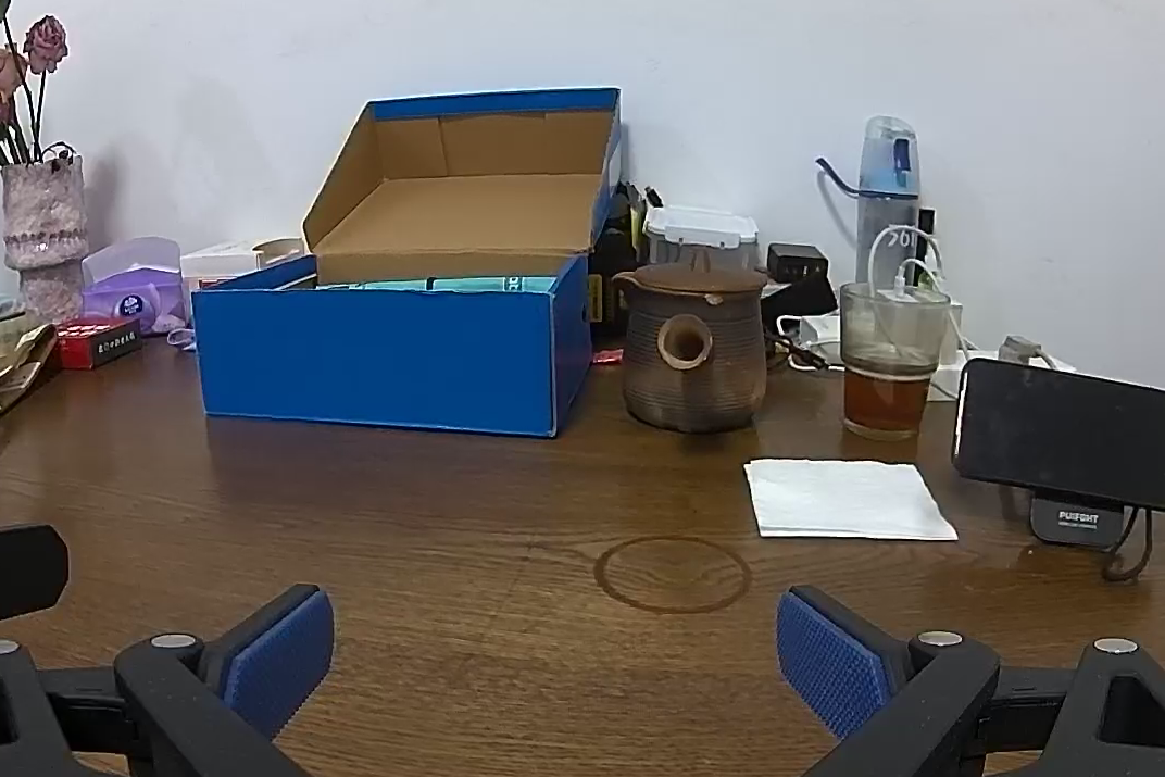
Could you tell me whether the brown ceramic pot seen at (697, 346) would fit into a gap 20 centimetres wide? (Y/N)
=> Y
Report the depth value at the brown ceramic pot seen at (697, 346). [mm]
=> About 497 millimetres from the camera.
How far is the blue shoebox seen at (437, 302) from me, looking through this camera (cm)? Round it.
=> That's 54 centimetres.
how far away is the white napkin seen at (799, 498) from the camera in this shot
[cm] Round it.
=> 46 centimetres or so.
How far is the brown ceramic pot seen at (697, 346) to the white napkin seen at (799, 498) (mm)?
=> 114 millimetres
